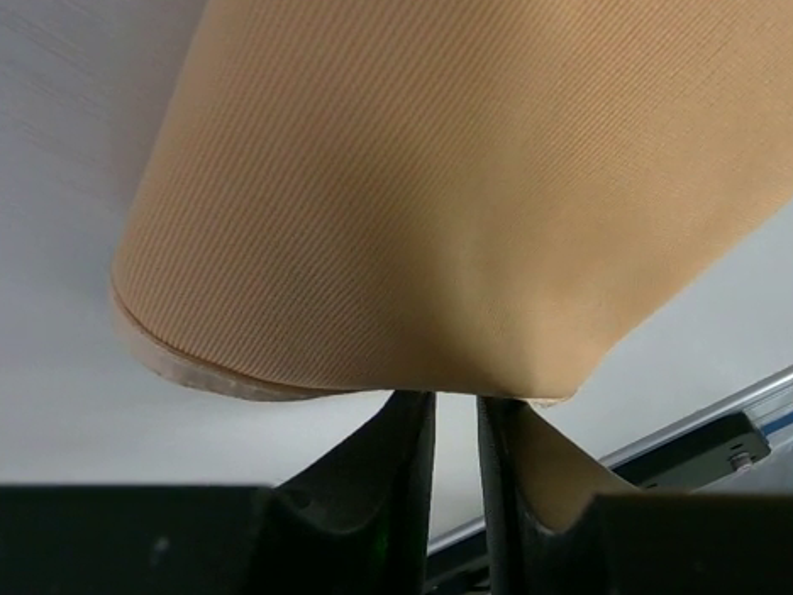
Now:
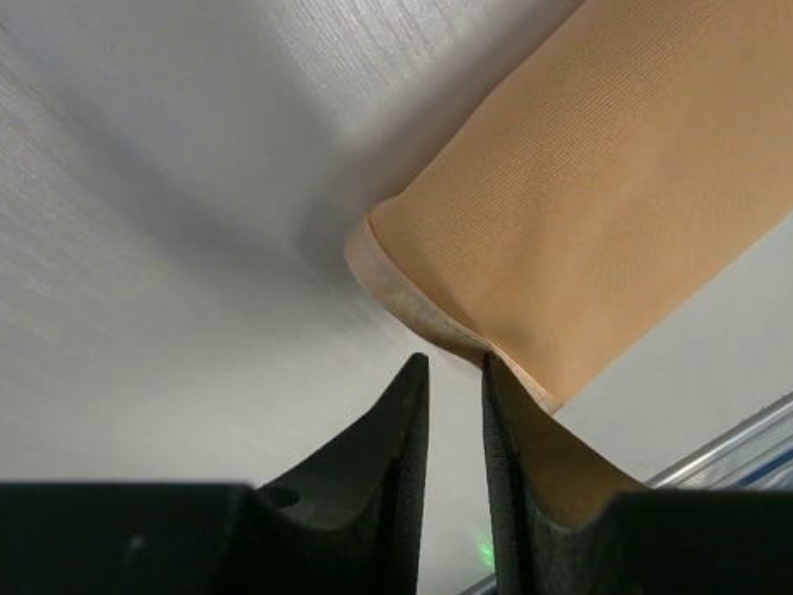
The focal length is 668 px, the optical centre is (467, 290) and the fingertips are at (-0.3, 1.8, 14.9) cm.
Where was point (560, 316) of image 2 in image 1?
[514, 321]
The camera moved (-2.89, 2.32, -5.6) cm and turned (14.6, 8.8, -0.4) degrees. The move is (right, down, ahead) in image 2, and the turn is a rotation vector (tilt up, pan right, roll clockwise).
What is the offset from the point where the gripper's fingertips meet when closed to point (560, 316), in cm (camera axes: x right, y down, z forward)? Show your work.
Match in image 1: (514, 321)
Lens distortion: small
Corrected for the turn = (514, 321) rotated by (-14.6, -8.8, 0.4) degrees = (410, 498)
Disparity in y = 498 - 316 = 182 px
Pixels from centre = 498 - 290 = 208 px
Depth = (focal length * move down - pixels from centre * move ahead) / disparity = (668 * 2.32 - 208 * (-5.6)) / 182 = (1549.76 - (-1164.8)) / 182 = 2714.56 / 182 = 14.9 cm
Right of the camera = (x - centre x) * depth / focal length = (560 - 467) * 14.9 / 668 = 2.1 cm
Down from the camera = (y - centre y) * depth / focal length = (316 - 290) * 14.9 / 668 = 0.6 cm
From the fingertips = (right, down, depth) - fingertips = (2.1, 0.6, 14.9) - (-0.3, 1.8, 14.9) = (2.4, -1.2, 0.0) cm
Between the fingers? maybe
